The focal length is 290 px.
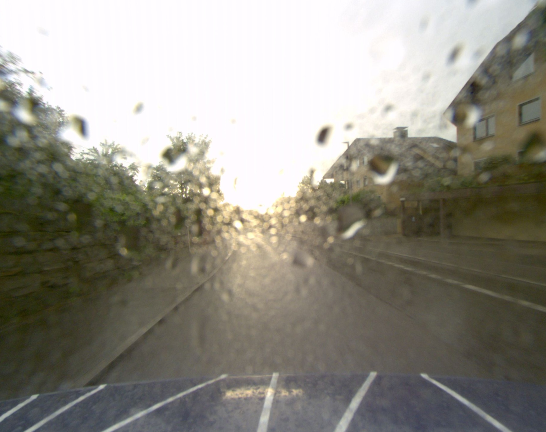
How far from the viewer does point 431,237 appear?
19.5m

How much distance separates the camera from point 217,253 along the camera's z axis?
677 inches

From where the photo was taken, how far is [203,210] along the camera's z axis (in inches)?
1133

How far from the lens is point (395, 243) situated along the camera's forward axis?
18028mm

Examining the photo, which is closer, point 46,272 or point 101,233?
point 46,272

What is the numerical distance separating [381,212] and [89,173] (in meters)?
23.9

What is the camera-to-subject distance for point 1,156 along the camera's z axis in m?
4.57

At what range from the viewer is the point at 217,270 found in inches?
428

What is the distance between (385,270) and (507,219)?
11281 millimetres

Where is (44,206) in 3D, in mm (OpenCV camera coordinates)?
(-5356, -220, 6873)

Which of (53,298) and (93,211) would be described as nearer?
(53,298)

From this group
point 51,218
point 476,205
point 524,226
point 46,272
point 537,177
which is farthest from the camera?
point 476,205

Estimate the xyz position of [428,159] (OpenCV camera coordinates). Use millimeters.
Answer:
(17469, -6227, 32391)

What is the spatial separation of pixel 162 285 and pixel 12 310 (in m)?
3.71

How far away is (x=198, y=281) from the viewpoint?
883 centimetres

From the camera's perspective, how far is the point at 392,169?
32.2 metres

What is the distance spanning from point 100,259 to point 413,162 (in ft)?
105

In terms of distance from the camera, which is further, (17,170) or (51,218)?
(51,218)

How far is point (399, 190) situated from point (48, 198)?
1262 inches

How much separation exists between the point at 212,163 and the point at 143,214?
18.1 m

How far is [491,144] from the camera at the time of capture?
61.9 feet

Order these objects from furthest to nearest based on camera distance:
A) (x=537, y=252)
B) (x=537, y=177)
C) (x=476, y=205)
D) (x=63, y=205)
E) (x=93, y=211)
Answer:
1. (x=476, y=205)
2. (x=537, y=177)
3. (x=537, y=252)
4. (x=93, y=211)
5. (x=63, y=205)

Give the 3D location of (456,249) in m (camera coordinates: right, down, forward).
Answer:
(8.38, 1.54, 13.01)
